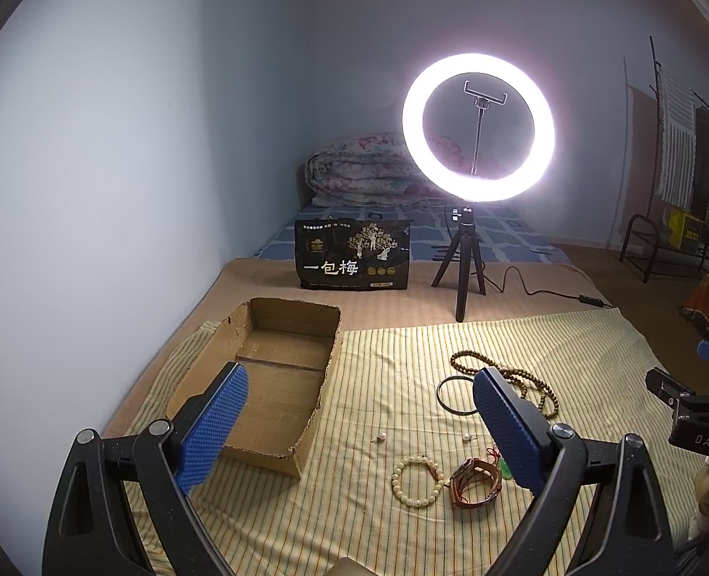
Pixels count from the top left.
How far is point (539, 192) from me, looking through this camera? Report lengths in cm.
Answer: 156 centimetres
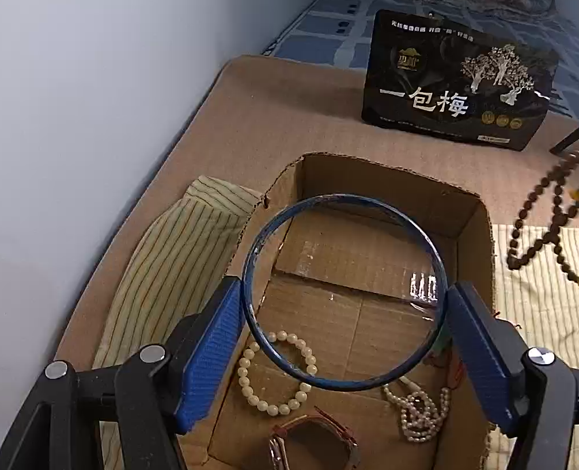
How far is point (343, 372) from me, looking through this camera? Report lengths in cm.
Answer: 24 centimetres
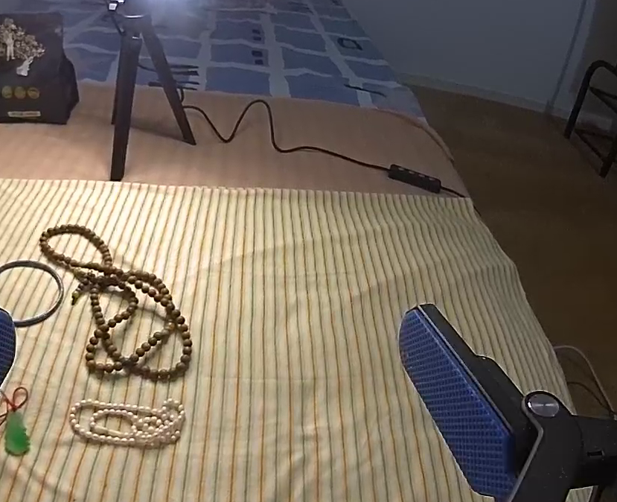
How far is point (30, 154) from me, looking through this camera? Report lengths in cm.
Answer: 45 centimetres
